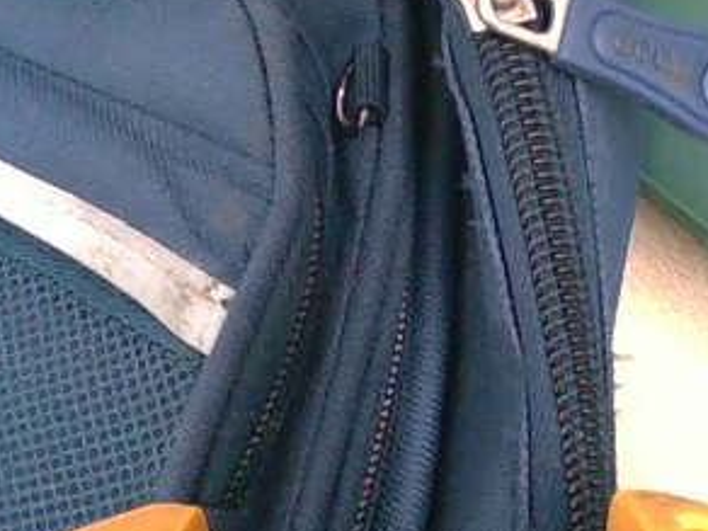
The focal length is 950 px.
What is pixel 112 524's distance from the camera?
8.8 centimetres

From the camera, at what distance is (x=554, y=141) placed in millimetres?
113

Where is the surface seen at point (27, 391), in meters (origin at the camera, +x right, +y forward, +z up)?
(-0.051, 0.152, -0.019)

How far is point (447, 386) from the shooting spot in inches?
5.36

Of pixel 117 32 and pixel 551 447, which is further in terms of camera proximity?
pixel 117 32

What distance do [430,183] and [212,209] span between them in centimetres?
3.3

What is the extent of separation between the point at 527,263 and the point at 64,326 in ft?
0.25

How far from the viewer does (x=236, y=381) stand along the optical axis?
13.1 cm

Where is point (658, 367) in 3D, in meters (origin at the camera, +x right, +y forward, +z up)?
(0.054, 0.168, -0.018)

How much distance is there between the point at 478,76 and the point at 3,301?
0.290ft

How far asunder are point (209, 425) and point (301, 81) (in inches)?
2.12

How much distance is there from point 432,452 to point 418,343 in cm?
1.5

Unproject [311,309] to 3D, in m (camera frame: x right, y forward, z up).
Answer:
(-0.006, 0.137, -0.006)

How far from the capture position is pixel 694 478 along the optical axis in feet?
0.53

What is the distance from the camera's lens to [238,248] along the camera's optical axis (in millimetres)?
142

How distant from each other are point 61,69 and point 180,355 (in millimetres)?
56

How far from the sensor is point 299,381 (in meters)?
0.14

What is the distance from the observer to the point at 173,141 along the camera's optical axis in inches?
5.94

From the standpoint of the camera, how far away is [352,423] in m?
0.13
